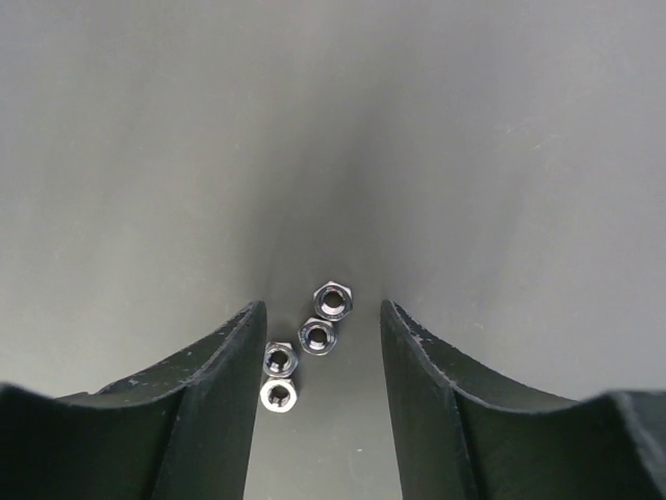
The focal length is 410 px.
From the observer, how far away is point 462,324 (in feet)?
0.496

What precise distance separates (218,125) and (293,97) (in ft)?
0.094

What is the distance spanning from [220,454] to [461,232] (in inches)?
4.15

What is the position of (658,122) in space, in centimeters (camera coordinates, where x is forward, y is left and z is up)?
(13.8, -11.2, 4.5)

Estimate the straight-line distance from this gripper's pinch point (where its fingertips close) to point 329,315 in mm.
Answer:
4

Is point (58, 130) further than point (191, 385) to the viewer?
Yes

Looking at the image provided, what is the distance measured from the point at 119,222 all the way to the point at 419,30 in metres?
0.127

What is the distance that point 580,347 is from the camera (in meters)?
0.151

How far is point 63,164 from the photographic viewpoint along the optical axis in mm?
148

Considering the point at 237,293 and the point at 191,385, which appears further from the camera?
the point at 237,293

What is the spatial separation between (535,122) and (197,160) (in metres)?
0.120

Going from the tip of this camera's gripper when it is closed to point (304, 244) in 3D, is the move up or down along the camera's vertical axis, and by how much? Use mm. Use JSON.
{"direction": "up", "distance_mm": 23}

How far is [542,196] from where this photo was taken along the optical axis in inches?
5.64

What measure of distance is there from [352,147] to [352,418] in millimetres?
102

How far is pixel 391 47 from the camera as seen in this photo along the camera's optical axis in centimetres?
13.8

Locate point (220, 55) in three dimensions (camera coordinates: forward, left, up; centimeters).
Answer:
(14.1, 3.9, 6.9)

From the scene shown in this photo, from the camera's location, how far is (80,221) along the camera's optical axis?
15.1 cm

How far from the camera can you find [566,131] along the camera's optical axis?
5.50 inches

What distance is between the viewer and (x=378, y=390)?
15.6 centimetres

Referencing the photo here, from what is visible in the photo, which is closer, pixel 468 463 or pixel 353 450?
pixel 468 463

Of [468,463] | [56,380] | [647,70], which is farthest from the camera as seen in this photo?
[56,380]

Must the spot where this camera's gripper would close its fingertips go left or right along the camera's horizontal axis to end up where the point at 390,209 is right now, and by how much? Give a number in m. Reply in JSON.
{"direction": "right", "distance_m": 0.024}

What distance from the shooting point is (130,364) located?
158 millimetres

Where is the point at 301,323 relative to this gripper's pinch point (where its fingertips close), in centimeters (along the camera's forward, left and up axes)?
(0.5, 0.8, -0.6)

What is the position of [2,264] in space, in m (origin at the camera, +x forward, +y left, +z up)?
(0.154, 0.127, -0.004)

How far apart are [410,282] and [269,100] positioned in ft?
0.270

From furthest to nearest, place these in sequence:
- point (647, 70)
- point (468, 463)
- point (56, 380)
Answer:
point (56, 380) → point (647, 70) → point (468, 463)
